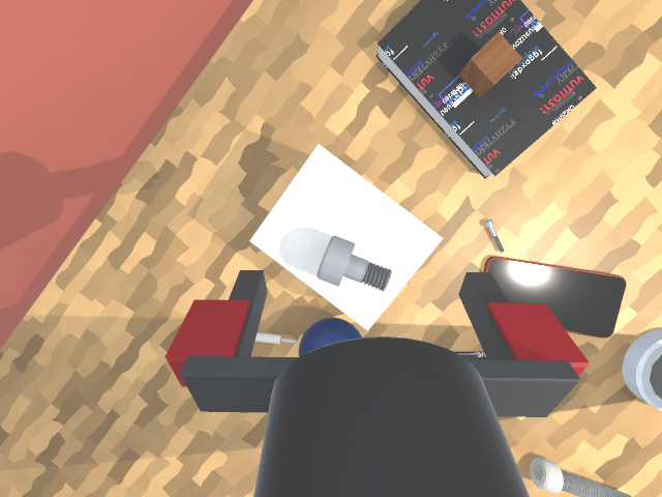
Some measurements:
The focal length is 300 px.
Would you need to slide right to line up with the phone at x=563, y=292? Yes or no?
yes
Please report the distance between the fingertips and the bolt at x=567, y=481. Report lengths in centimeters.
approx 41.6 cm
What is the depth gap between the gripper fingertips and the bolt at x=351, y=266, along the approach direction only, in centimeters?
Roughly 9.1 cm.
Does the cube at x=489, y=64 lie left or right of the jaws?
Looks like right.
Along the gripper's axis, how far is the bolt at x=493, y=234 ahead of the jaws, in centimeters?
Roughly 18.8 cm ahead of the tips.
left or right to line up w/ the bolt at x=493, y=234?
Right!
